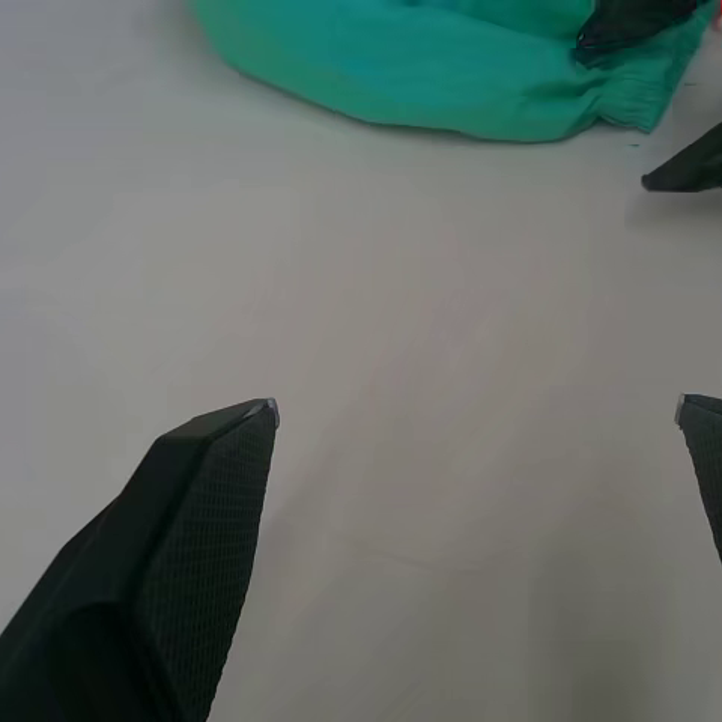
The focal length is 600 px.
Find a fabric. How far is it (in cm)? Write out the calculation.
Pixel: (483, 68)
Endpoints: (238, 70), (683, 70)
Span in pixels = 683 - 238 = 445 px
True span: about 18.9 cm
Distance from the camera = focal length * true span / span in pixels = 600 * 18.9 / 445 = 25.5 cm
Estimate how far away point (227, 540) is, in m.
0.078
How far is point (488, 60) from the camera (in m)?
0.237
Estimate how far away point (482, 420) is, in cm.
17.2
